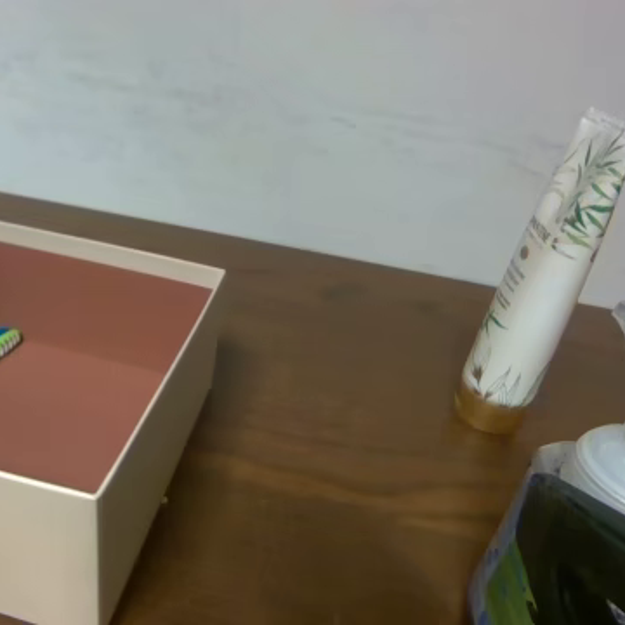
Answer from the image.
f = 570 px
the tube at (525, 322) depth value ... 33.5 cm.
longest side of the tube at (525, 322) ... 20.2 cm.
